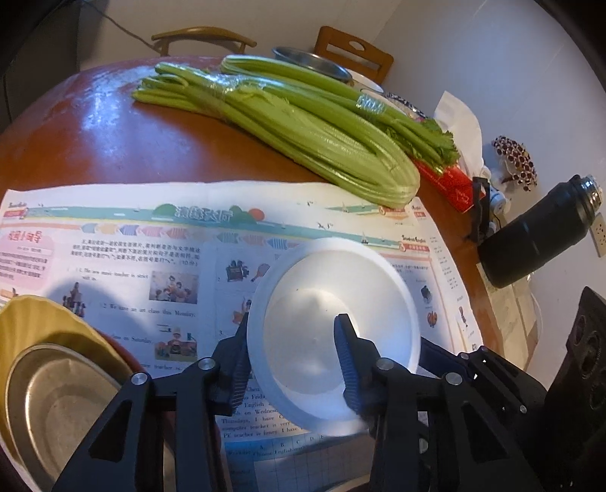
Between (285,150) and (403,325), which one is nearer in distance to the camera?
(403,325)

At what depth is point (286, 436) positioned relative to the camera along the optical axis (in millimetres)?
121

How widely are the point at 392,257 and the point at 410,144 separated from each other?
16.6cm

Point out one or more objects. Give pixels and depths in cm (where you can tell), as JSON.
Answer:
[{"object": "black flask", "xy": [538, 235]}, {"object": "yellow dish", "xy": [34, 322]}, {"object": "white bowl", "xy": [303, 303], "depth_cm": 15.1}, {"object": "metal bowl", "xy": [314, 63], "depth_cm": 34.8}, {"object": "newspaper", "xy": [133, 265], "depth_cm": 13.5}, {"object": "wooden chair", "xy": [352, 49]}]

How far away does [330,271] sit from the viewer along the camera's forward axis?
148 mm

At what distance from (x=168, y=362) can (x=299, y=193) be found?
0.599 ft

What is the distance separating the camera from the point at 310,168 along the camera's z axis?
0.795 feet

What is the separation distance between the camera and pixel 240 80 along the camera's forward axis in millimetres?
204

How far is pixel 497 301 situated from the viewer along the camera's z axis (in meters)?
0.31

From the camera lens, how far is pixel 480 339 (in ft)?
0.79

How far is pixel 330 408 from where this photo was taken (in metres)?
0.10

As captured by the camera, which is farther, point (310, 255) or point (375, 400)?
point (310, 255)

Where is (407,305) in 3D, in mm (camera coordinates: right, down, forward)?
(69, 30, 135)

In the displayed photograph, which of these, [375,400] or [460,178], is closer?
[375,400]

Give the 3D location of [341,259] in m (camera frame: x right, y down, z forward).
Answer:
(0.026, 0.000, 0.141)

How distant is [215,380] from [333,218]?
184 millimetres

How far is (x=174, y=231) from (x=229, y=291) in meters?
0.06

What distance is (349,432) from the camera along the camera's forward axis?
84mm
